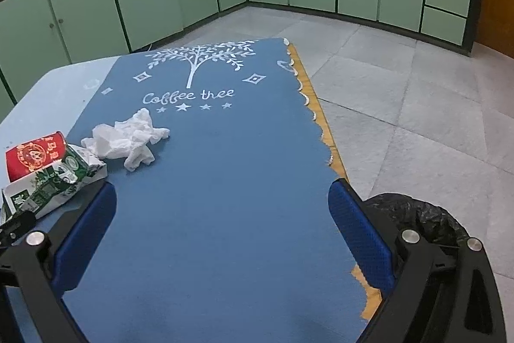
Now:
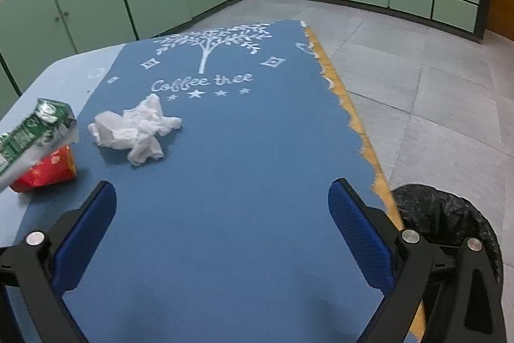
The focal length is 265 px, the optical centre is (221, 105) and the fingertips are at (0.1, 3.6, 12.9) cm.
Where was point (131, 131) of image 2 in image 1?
[126, 141]
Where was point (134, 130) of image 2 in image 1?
[128, 140]
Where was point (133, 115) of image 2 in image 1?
[125, 126]
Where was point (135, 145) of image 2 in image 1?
[130, 152]
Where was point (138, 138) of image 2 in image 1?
[133, 146]
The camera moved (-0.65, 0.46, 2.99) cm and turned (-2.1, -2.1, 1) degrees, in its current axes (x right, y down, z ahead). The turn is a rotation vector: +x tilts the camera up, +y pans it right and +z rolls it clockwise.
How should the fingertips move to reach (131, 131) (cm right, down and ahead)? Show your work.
Match in image 1: (126, 141)
Lens distortion: small
Without the rotation = (126, 141) rotated by (2.1, 2.1, -1) degrees = (138, 132)
Disparity in x = 138 − 131 = 7 px, too small to triangulate
Estimated depth ≈ 23.7 cm
Right of the camera ≈ -8.4 cm
Down from the camera ≈ 2.3 cm
Offset = (right, down, depth) − fingertips = (-8.4, 2.3, 23.7) − (0.1, 3.6, 12.9) = (-8.5, -1.3, 10.8) cm
Between the fingers? no
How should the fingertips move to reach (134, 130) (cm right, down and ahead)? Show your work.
Match in image 1: (128, 140)
Lens distortion: small
Without the rotation = (128, 140) rotated by (2.1, 2.1, -1) degrees = (140, 131)
Disparity in x = 140 − 134 = 6 px, too small to triangulate
Estimated depth ≈ 23.7 cm
Right of the camera ≈ -8.1 cm
Down from the camera ≈ 2.3 cm
Offset = (right, down, depth) − fingertips = (-8.1, 2.3, 23.7) − (0.1, 3.6, 12.9) = (-8.2, -1.3, 10.8) cm
Between the fingers? no
